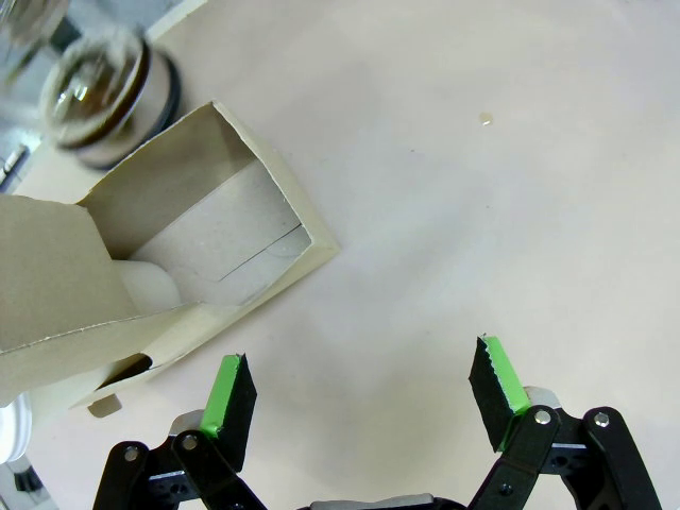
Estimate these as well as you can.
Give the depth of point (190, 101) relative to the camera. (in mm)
260 mm or so.
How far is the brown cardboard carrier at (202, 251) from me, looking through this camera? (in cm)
The depth is 25.1 cm.
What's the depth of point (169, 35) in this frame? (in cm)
About 26.8 cm from the camera.
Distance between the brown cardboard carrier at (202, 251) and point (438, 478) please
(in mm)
Just about 220 mm.
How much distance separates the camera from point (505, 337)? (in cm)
Approximately 22.1 cm.
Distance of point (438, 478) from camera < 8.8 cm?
no
